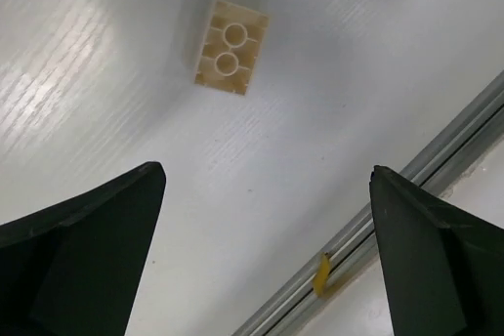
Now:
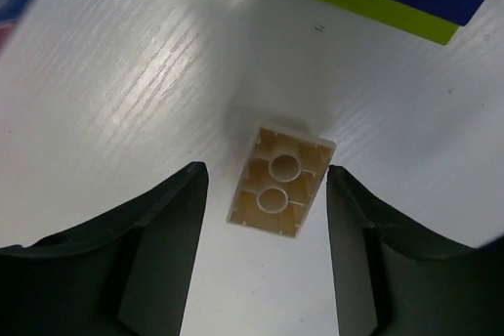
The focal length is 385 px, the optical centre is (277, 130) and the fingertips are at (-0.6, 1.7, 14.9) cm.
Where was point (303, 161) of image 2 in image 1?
[248, 31]
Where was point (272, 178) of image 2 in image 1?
[225, 44]
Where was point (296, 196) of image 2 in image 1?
[244, 62]
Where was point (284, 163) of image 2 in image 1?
[234, 32]
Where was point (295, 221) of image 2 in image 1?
[245, 81]
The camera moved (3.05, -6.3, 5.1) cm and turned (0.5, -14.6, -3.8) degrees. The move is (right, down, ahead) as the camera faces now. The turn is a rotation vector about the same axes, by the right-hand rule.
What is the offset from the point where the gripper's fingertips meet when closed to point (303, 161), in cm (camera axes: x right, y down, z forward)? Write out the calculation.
Match in image 1: (248, 31)
Lens distortion: small
With the camera's turn undone = (248, 31) rotated by (-0.5, 14.6, 3.8) degrees = (353, 35)
Parallax in y = 35 - 161 = -126 px
Pixels from centre = 35 - 130 = -95 px
Depth = (focal length * move down - pixels from centre * move ahead) / parallax = (385 * (-6.3) - (-95) * 5.1) / (-126) = (-2425.5 - (-484.5)) / (-126) = -1941 / (-126) = 15.4 cm
Right of the camera = (x - centre x) * depth / focal length = (303 - 277) * 15.4 / 385 = 1.0 cm
Down from the camera = (y - centre y) * depth / focal length = (161 - 130) * 15.4 / 385 = 1.2 cm
Offset = (right, down, depth) - fingertips = (1.0, 1.2, 15.4) - (-0.6, 1.7, 14.9) = (1.6, -0.5, 0.5) cm
Would the fingertips close on that exact spot? maybe
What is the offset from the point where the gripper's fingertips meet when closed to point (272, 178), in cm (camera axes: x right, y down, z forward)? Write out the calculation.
Match in image 1: (225, 44)
Lens distortion: small
With the camera's turn undone = (225, 44) rotated by (-0.5, 14.6, 3.8) degrees = (329, 48)
Parallax in y = 48 - 178 = -130 px
Pixels from centre = 48 - 130 = -82 px
Depth = (focal length * move down - pixels from centre * move ahead) / parallax = (385 * (-6.3) - (-82) * 5.1) / (-130) = (-2425.5 - (-418.2)) / (-130) = -2007.3 / (-130) = 15.4 cm
Right of the camera = (x - centre x) * depth / focal length = (272 - 277) * 15.4 / 385 = -0.2 cm
Down from the camera = (y - centre y) * depth / focal length = (178 - 130) * 15.4 / 385 = 1.9 cm
Offset = (right, down, depth) - fingertips = (-0.2, 1.9, 15.4) - (-0.6, 1.7, 14.9) = (0.4, 0.2, 0.5) cm
Would the fingertips close on that exact spot? yes
